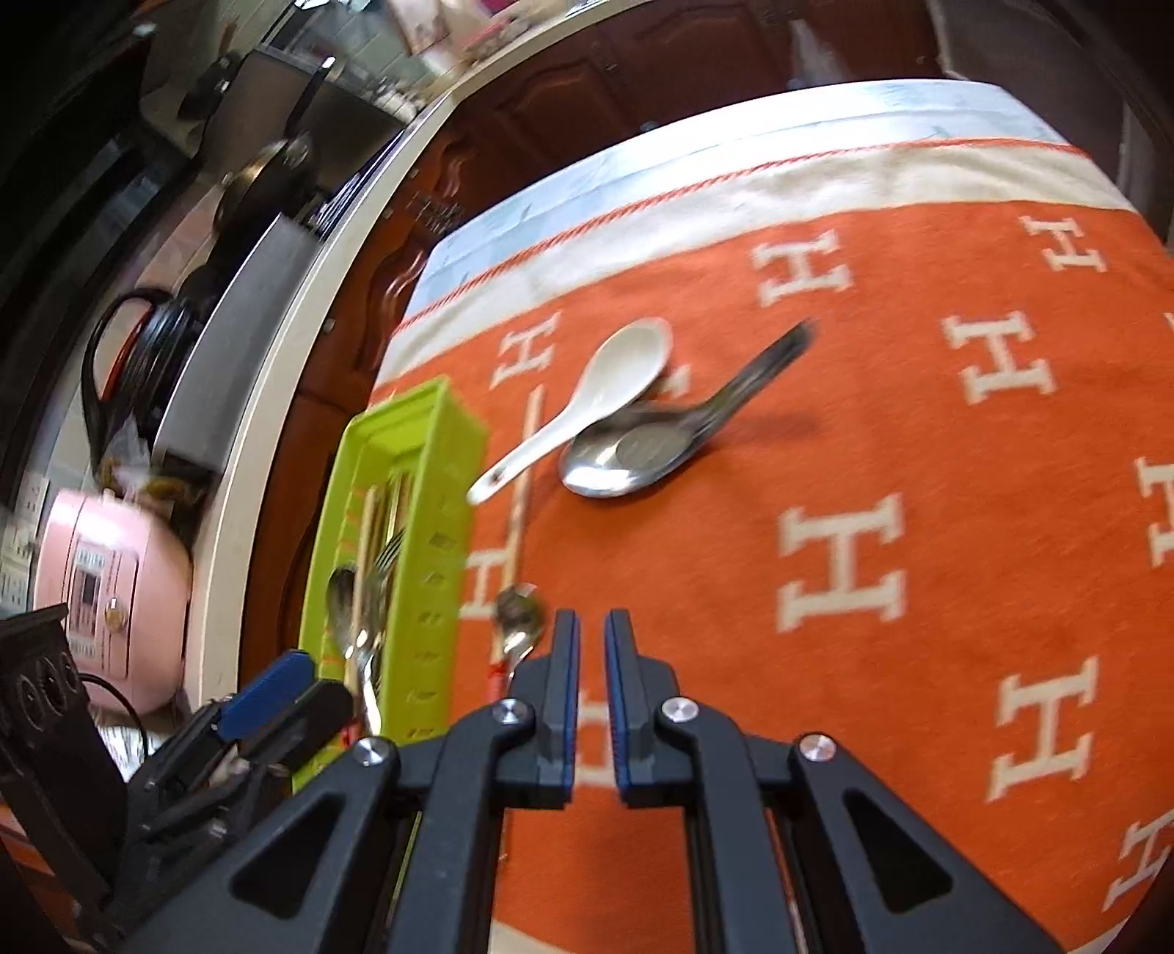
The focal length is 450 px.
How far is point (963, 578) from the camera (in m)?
0.114
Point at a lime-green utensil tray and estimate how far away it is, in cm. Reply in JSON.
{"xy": [434, 425], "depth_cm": 22.2}
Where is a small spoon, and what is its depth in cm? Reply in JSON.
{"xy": [633, 448], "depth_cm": 19.5}
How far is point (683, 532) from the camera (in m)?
0.180
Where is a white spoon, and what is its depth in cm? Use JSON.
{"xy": [625, 365], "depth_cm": 21.0}
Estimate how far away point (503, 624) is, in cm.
20.3
